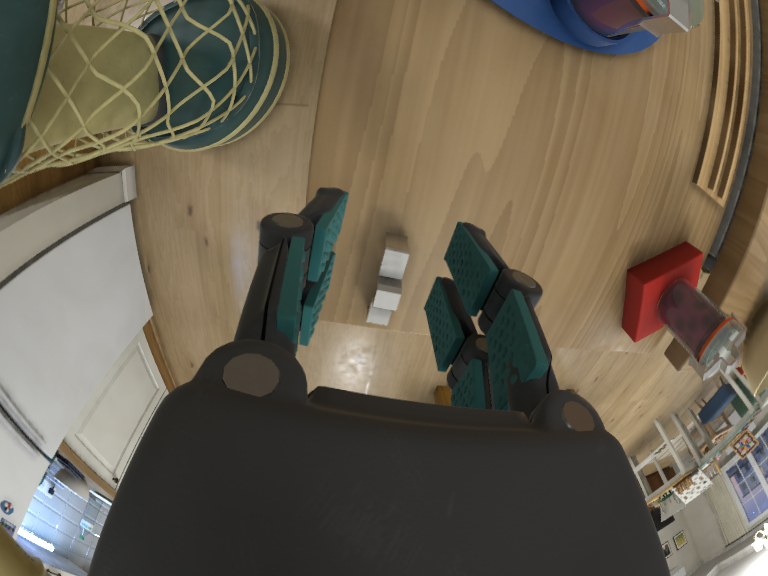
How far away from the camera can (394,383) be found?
1.525 metres

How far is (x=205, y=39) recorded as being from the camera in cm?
54.2

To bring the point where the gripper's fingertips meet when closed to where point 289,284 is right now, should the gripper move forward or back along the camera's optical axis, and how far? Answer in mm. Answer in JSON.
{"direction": "back", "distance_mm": 69}

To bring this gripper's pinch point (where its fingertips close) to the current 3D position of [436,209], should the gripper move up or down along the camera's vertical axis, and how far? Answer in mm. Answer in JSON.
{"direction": "up", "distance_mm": 49}

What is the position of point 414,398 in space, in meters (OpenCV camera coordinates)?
(0.168, 0.607, 1.594)

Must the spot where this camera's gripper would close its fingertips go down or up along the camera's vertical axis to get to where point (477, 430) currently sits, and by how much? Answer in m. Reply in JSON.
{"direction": "down", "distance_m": 0.027}

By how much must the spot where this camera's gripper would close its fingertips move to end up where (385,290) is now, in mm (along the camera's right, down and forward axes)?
(-2, 8, 69)

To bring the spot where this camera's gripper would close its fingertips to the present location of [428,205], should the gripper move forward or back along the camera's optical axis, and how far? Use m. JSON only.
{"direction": "forward", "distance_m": 0.077}

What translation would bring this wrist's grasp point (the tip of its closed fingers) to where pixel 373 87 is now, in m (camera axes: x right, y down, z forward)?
(-0.009, -0.120, 0.035)

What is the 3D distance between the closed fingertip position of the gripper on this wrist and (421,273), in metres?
0.109

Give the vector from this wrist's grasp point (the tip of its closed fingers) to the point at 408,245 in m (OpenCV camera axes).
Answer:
(0.015, -0.024, 0.093)

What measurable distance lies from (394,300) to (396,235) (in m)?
0.048

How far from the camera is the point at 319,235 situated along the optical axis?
90 mm

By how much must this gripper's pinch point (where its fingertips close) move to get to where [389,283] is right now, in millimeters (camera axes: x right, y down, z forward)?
(1, 4, 73)

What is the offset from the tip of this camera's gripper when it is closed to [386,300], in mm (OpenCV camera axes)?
(-1, 15, 73)

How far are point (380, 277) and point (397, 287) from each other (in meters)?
0.014

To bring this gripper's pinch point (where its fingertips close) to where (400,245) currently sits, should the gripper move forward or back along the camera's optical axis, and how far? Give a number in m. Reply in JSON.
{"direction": "forward", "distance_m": 0.076}

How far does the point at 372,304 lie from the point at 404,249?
0.043 metres

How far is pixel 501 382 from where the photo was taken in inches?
2.81

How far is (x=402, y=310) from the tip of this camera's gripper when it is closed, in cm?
12.7
